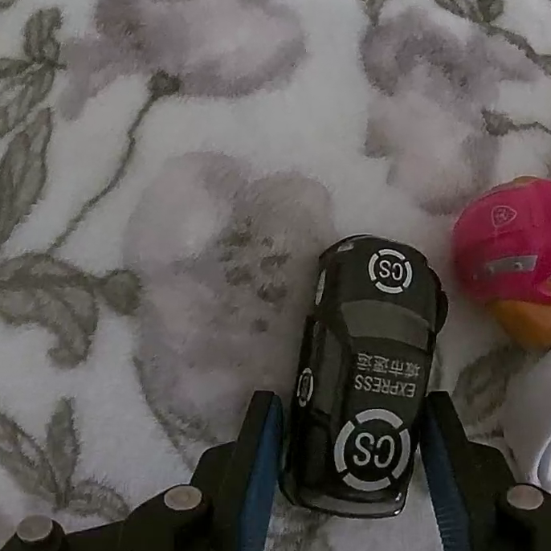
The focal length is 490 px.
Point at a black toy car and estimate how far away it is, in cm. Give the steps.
Pixel: (375, 320)
Edges: (334, 513), (392, 241)
Span in pixels = √((392 − 334)² + (513 − 241)²) = 278 px
True span ≈ 6.8 cm
Distance from the camera = focal length × true span ÷ span in pixels = 490 × 6.8 ÷ 278 = 12.0 cm
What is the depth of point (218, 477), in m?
0.09
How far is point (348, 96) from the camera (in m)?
0.14
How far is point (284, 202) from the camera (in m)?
0.13
